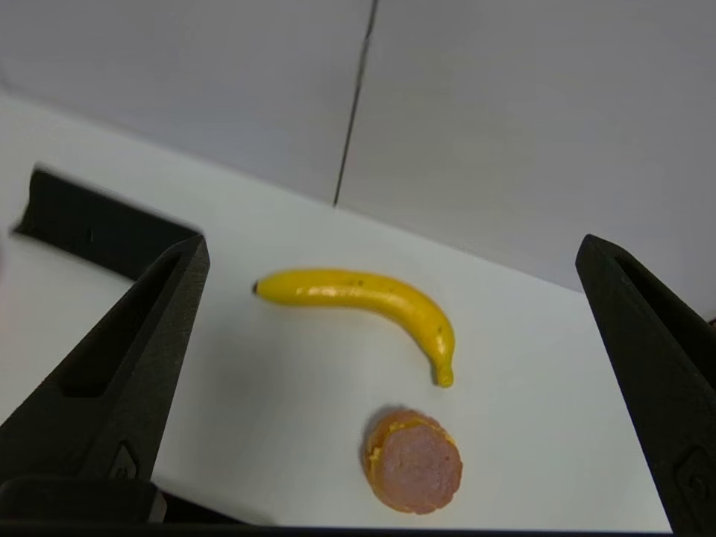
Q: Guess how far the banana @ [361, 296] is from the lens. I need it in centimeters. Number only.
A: 45.5
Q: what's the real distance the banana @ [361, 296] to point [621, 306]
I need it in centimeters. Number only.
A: 36.1
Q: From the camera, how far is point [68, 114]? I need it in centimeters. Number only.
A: 55.9
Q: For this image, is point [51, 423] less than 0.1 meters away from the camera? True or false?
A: true
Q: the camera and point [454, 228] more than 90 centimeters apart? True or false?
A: false
